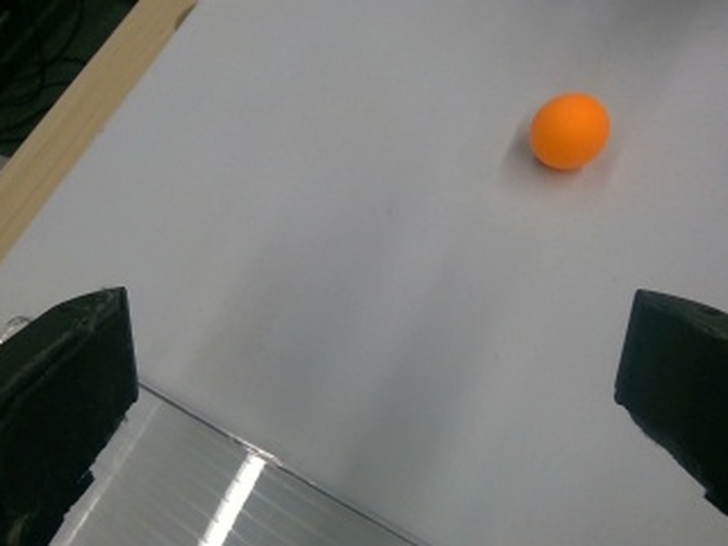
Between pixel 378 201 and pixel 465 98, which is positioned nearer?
pixel 378 201

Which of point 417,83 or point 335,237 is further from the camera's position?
point 417,83

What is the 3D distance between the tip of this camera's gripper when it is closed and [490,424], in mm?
158

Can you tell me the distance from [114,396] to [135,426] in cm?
22.1

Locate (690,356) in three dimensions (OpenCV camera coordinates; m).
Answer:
(0.043, 0.011, 0.068)

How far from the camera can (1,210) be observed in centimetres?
38.1

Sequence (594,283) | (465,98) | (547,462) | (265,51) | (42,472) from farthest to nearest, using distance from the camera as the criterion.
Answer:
(265,51)
(465,98)
(594,283)
(547,462)
(42,472)

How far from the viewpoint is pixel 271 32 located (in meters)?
0.39

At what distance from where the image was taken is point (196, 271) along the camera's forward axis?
30.7cm

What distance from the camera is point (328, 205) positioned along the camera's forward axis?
1.022 ft

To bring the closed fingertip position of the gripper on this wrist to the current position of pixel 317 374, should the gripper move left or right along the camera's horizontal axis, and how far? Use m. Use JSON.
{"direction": "left", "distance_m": 0.028}

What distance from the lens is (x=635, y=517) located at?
0.723 ft

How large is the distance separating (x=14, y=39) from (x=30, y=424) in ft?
6.94

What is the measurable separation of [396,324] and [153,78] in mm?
289

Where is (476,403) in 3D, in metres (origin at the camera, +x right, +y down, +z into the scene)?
(0.056, 0.065, 0.249)

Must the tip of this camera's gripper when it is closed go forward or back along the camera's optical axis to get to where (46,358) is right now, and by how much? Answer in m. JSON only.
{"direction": "back", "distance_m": 0.052}

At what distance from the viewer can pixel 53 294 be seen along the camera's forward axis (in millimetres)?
316

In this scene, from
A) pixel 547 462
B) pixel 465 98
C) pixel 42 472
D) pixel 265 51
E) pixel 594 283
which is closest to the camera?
pixel 42 472

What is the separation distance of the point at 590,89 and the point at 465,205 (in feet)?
0.37

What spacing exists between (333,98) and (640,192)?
202mm

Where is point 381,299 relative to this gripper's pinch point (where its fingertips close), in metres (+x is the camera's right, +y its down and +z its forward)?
(0.007, 0.007, 0.166)

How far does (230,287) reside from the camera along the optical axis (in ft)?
0.98

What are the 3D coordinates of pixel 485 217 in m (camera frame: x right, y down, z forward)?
(0.070, -0.032, 0.291)

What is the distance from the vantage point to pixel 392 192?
1.011 ft

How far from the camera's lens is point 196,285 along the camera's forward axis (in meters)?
0.30

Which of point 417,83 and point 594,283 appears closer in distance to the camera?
point 594,283

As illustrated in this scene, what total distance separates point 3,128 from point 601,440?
70.30 inches
